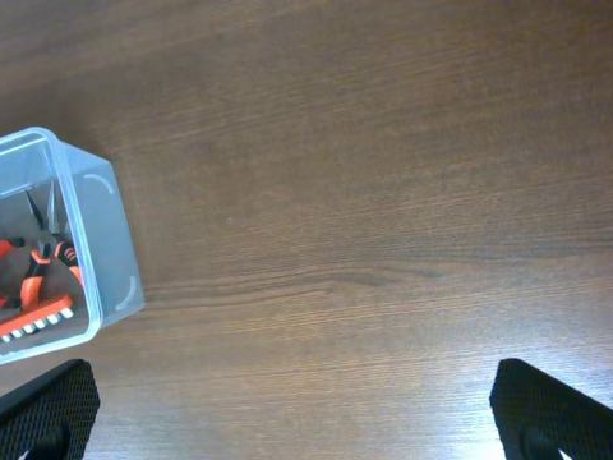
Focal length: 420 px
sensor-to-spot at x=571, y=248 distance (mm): 369
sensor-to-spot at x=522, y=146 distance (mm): 376
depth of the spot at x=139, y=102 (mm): 430
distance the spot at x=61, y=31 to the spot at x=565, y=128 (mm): 522
